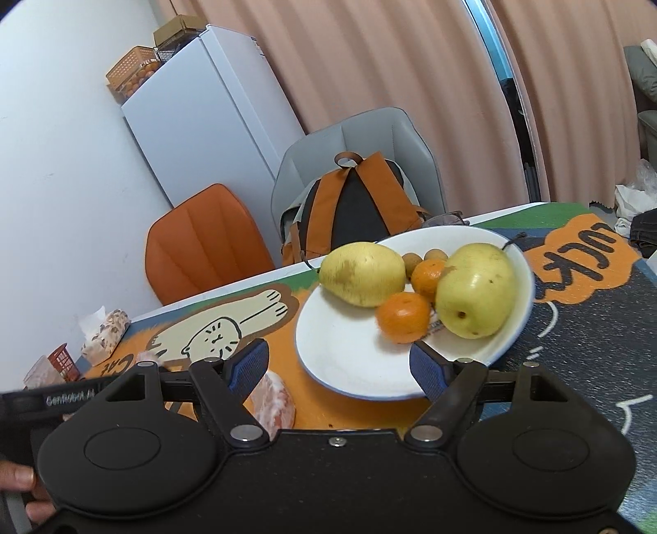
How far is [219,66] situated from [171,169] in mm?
457

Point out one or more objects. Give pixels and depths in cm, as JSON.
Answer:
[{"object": "white fridge", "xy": [197, 119], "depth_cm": 93.7}]

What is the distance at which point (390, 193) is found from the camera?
624mm

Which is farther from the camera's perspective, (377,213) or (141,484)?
(377,213)

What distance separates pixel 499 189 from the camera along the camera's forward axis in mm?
1315

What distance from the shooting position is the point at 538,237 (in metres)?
0.284

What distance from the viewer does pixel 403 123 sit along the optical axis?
2.156ft

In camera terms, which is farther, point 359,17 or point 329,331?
point 359,17

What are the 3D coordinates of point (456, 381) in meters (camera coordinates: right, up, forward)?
(0.034, -0.032, 0.080)

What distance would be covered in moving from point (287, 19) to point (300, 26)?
79 millimetres

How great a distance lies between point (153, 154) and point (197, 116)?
27.4 centimetres

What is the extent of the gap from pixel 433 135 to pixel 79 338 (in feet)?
5.241

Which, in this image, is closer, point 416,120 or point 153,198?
point 153,198

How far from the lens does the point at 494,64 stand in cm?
105.0

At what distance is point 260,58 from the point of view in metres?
1.084

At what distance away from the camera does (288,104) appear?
1265 millimetres

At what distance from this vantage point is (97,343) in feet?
1.677

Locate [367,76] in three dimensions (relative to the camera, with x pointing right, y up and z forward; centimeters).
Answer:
(13.1, 87.1, 116.9)
